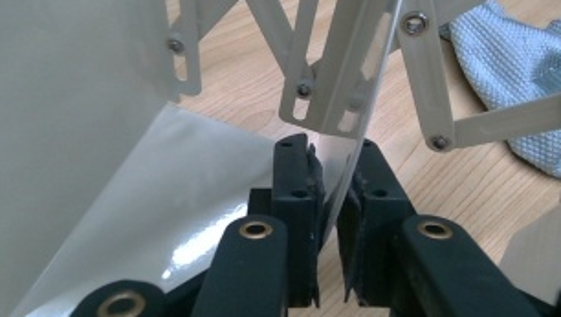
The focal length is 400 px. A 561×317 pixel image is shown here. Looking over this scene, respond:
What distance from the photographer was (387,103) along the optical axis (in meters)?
0.248

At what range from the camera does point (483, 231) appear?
20.7 centimetres

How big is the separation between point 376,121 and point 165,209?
131 millimetres

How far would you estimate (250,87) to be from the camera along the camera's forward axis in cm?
24.2

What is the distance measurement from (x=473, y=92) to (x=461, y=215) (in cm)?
9.6

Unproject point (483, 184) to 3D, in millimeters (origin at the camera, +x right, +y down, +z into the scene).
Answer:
(114, 14, 224)

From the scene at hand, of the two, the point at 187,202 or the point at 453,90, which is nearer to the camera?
the point at 187,202

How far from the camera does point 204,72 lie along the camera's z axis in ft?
0.803

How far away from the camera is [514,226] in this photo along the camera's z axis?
0.691 ft

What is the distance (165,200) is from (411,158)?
0.137 metres

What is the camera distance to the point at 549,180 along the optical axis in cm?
23.0

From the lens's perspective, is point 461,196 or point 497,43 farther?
point 497,43

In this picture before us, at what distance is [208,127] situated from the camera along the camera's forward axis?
22.3cm

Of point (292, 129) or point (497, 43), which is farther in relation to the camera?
point (497, 43)

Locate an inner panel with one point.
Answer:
[356,109]

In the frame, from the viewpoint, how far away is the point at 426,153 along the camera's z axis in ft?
0.755

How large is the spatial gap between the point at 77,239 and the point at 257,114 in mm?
112

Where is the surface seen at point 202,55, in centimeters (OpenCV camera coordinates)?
(-5.0, -6.6, 25.2)
